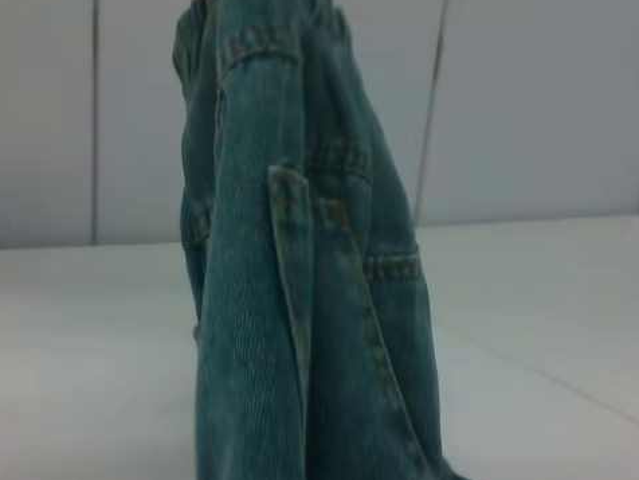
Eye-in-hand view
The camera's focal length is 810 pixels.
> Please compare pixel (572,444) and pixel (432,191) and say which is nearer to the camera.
Pixel (572,444).
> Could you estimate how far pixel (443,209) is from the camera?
98.7 cm.
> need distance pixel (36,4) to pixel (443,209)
50.9 cm.
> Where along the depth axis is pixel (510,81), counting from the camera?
97.5 cm.
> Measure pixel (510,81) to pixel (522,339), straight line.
43.4 cm.
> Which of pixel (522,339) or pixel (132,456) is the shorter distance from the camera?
Pixel (132,456).
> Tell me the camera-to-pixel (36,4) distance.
72.1 cm.
